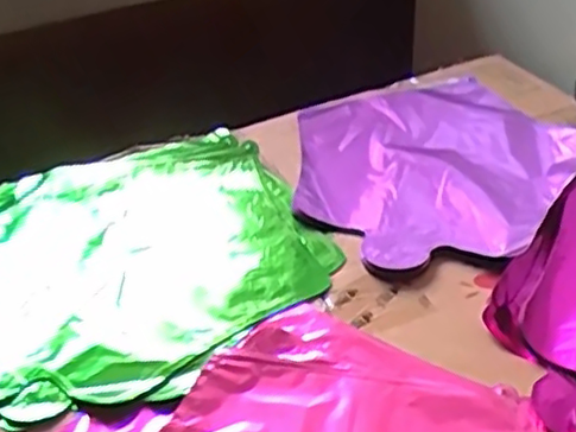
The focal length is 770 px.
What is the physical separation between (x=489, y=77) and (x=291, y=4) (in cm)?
52.0

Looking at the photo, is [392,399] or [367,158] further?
[367,158]

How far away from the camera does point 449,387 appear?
0.417 meters

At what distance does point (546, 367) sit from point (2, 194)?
1.405 ft

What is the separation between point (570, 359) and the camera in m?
0.429

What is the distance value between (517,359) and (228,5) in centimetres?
84.1

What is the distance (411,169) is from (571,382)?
0.766 feet

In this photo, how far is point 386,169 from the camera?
0.606 m

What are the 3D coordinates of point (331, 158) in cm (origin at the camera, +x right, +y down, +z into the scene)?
(3.6, -4.6, 62.6)

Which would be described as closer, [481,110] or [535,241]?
[535,241]

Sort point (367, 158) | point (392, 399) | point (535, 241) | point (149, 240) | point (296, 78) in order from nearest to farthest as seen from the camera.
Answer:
point (392, 399) < point (535, 241) < point (149, 240) < point (367, 158) < point (296, 78)

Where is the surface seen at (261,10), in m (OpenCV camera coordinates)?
(-0.039, -0.311, 1.187)

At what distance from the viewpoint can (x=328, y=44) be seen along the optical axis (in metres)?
1.285

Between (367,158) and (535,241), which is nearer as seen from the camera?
(535,241)

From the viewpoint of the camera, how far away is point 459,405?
40.6 centimetres

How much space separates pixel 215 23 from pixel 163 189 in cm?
66.1

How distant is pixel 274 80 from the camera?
1.319 metres

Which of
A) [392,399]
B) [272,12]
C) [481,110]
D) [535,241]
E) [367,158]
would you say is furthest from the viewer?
[272,12]

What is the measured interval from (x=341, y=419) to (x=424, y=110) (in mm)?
375

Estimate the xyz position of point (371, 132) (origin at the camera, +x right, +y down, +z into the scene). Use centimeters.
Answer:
(7.1, -7.1, 66.2)

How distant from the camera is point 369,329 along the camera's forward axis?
46.4 cm

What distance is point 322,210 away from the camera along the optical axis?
0.547m

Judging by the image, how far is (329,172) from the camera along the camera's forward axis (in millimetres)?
600
